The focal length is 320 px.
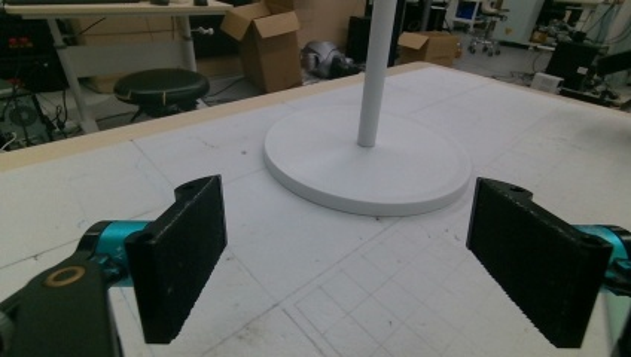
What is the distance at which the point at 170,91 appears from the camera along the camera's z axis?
105.1 cm

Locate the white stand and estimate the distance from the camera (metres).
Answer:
(368, 158), 0.304 metres

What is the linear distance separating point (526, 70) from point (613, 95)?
0.963 metres

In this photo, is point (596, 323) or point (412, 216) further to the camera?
point (412, 216)

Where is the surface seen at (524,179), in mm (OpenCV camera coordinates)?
(205, 1, 311)

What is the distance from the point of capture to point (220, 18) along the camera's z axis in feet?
7.931

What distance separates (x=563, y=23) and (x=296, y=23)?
4.500 m

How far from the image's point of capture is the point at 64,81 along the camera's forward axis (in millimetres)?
2094

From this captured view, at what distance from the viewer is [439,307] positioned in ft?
0.591

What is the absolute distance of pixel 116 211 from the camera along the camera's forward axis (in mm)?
232

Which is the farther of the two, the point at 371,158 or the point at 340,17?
the point at 340,17

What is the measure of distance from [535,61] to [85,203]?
4.772 metres

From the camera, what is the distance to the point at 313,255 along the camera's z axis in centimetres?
20.9

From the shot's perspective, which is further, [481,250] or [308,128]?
[308,128]

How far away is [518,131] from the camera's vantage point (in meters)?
0.415

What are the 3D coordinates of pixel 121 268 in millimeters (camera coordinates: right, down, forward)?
(-44, 21, 73)

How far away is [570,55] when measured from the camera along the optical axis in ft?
8.646

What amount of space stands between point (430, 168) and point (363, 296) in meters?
0.155
